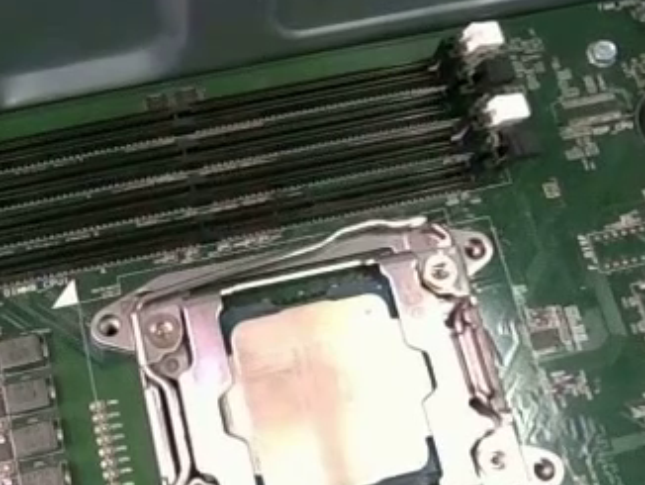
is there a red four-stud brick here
No

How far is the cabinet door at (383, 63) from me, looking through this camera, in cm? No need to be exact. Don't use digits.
No cabinet door in this image

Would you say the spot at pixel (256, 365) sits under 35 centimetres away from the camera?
Yes

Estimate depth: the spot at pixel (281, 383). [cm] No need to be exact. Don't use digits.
Eighteen centimetres

